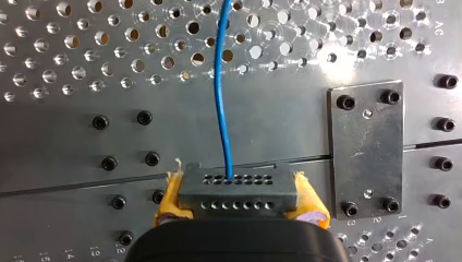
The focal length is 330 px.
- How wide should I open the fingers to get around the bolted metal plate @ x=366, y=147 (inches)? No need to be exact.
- 2in.
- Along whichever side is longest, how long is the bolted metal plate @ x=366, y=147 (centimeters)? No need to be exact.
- 10cm.
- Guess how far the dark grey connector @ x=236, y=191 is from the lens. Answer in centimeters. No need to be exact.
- 11cm.
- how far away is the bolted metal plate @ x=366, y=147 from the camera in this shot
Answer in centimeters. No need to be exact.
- 24cm.
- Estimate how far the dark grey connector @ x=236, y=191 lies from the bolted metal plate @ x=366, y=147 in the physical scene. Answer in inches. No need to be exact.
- 6in.
